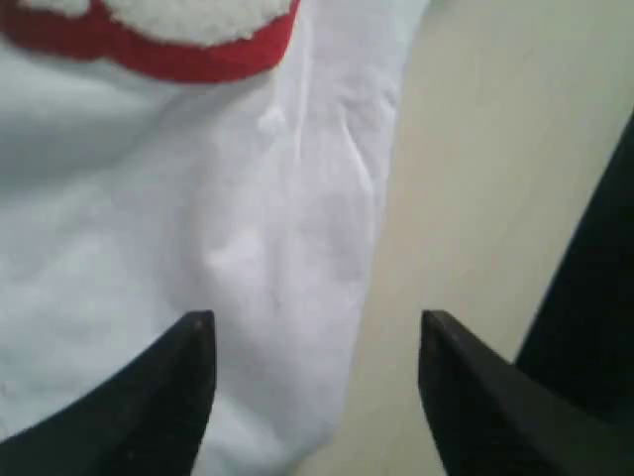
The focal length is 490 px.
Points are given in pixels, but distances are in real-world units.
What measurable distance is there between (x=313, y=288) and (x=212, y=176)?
0.193 feet

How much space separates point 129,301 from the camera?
0.176 m

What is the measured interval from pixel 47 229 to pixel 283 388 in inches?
4.09

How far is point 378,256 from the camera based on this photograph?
7.82 inches

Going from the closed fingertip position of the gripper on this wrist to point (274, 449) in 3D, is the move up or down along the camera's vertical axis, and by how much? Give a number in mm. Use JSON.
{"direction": "down", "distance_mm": 62}

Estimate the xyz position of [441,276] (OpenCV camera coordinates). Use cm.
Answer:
(5.4, 2.6, 20.8)

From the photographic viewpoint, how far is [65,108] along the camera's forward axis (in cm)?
15.3

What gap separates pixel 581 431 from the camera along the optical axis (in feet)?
0.226

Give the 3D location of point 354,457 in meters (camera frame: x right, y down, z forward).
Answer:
(0.017, 0.104, 0.213)

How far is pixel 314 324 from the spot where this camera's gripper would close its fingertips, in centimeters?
7.6

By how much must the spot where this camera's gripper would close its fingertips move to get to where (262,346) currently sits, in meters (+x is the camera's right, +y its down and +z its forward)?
(-0.022, 0.018, 0.068)

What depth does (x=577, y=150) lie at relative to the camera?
0.702ft

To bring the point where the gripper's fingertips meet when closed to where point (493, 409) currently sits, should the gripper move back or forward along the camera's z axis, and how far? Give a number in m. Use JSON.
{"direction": "back", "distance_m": 0.042}

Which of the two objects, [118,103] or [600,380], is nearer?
[118,103]

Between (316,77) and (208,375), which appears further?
(316,77)

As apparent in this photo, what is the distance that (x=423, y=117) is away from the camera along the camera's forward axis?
192 mm

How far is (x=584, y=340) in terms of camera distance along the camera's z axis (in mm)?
235

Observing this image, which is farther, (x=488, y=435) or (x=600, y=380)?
(x=600, y=380)

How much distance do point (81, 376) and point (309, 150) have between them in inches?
4.58

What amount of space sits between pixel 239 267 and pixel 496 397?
4.65 inches

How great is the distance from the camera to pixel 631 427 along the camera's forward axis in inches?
9.73

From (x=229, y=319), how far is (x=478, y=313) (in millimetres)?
110

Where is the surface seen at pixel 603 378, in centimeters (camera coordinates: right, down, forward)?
(14.1, 7.9, 24.2)

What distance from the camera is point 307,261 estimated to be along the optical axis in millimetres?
190

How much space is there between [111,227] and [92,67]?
53 millimetres

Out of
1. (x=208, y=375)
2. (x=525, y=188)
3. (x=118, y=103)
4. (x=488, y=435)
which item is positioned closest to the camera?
(x=488, y=435)

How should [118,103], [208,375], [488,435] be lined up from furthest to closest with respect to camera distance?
[118,103], [208,375], [488,435]
